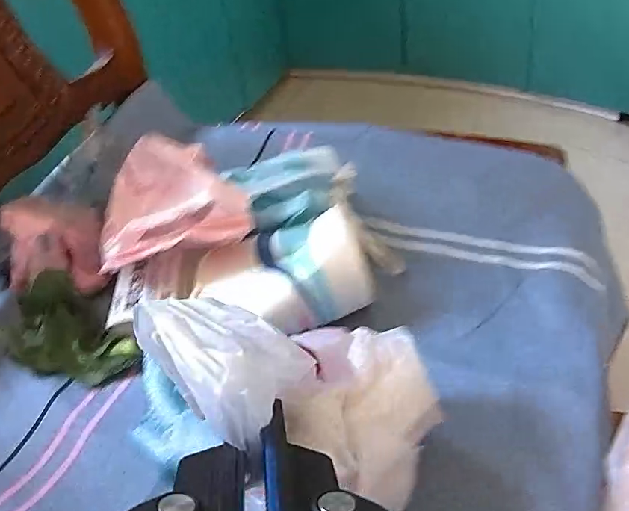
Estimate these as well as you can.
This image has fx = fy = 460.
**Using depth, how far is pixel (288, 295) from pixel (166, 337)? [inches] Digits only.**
3.7

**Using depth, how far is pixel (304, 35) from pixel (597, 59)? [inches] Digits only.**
40.0

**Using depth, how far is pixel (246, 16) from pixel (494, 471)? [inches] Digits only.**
55.0

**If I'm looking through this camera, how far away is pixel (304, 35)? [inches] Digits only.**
59.2

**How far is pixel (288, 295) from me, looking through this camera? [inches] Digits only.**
7.9

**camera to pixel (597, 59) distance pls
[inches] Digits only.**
47.4

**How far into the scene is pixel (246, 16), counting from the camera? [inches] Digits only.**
49.7

